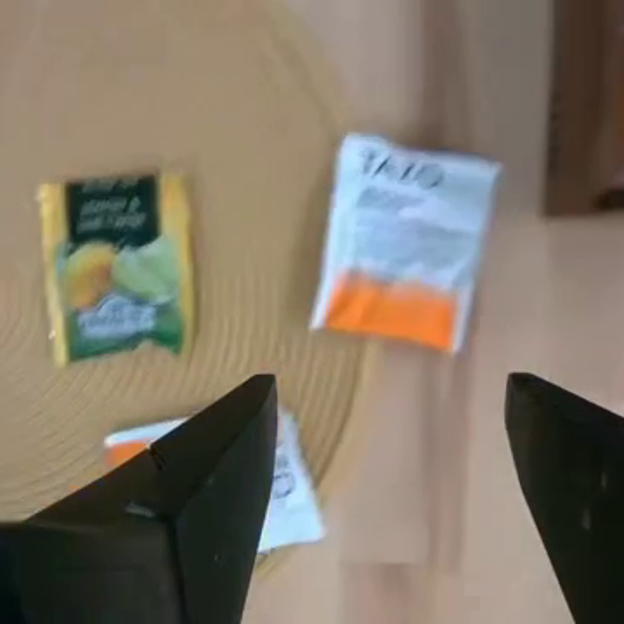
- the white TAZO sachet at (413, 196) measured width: 6.5 centimetres
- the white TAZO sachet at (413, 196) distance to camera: 23.3 centimetres
